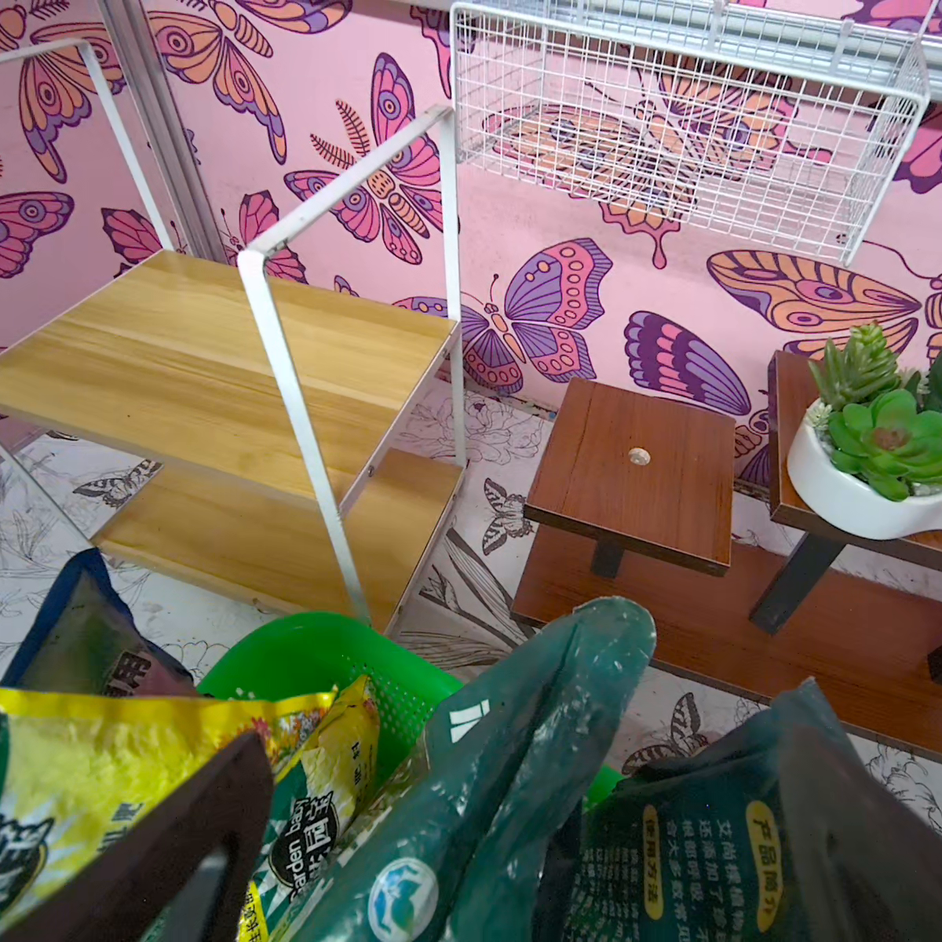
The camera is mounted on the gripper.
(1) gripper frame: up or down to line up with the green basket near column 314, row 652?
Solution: down
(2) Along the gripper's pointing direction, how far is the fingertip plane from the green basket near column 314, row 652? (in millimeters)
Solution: 228 mm
